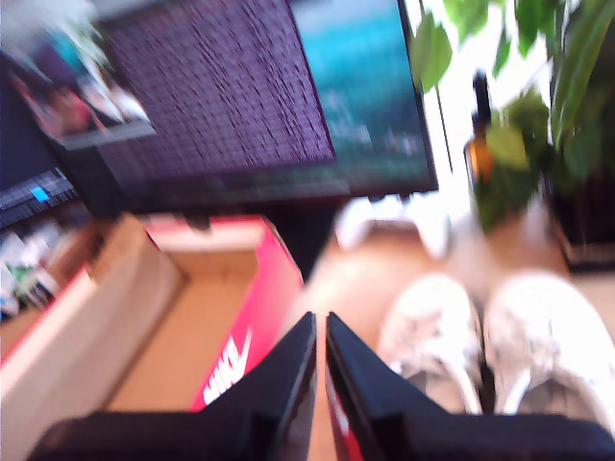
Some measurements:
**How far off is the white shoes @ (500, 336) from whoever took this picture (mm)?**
409

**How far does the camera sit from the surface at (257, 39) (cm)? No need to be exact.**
43

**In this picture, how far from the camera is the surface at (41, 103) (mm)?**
587

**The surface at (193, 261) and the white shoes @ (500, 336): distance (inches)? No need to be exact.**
16

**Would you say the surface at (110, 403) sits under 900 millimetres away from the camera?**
Yep.

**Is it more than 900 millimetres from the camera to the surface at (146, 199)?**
Nope.

